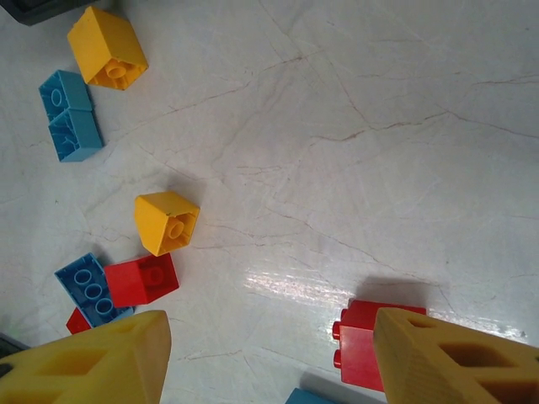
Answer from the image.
**In a 180-degree rotated copy of this photo, is the gripper to the right of the red lego located at x=139, y=281?
a) yes
b) no**
b)

**If a vertical line through the gripper splits the frame and I delete the piece lacking the red lego located at x=139, y=281, is it the left or right piece that gets deleted?
a) right
b) left**
a)

**If the wrist turned the camera away from the small blue brick located at x=62, y=92, would it be turning right or left?
a) right
b) left**
a)

